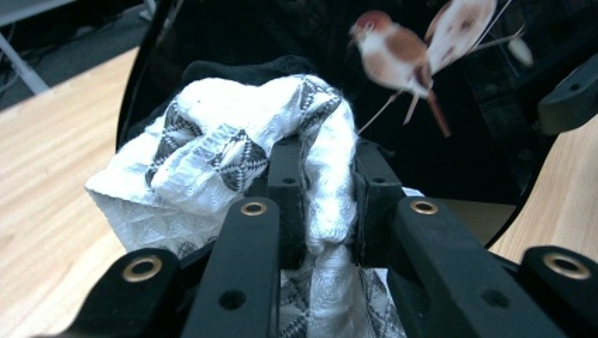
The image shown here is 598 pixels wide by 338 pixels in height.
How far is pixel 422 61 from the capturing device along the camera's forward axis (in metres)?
0.12

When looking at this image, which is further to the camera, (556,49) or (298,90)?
(556,49)

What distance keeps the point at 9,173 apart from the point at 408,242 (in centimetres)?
36.9

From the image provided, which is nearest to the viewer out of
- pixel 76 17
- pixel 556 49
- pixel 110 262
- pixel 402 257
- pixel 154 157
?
pixel 402 257

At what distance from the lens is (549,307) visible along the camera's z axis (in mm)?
54

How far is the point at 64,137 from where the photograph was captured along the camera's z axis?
31.7 centimetres

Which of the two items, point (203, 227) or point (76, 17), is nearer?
point (203, 227)

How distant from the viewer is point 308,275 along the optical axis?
0.08 m

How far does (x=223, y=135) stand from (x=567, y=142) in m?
0.34

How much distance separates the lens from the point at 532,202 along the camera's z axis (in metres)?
0.25

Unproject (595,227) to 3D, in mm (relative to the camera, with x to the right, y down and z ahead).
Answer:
(229, 45, 234)

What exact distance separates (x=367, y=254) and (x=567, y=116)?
9.6 centimetres

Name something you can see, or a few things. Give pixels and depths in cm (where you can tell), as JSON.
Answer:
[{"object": "white cloth", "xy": [233, 149], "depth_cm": 8.8}, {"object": "plate", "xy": [453, 141]}]

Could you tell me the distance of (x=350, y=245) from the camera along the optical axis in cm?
8.5

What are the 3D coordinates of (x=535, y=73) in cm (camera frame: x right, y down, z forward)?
(9.3, -3.8, 11.9)

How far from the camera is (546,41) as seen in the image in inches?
4.50

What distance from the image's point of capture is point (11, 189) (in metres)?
0.28

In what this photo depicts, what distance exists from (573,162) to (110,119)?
461mm
